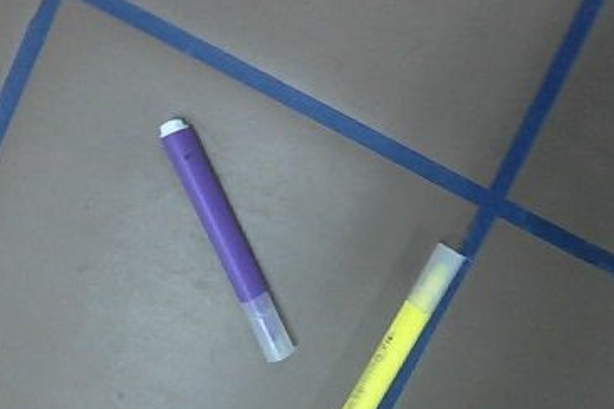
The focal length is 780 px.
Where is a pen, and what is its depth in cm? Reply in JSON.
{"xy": [182, 144], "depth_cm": 37.7}
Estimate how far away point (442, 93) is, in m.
0.379
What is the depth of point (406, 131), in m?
0.382
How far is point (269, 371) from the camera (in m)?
0.404
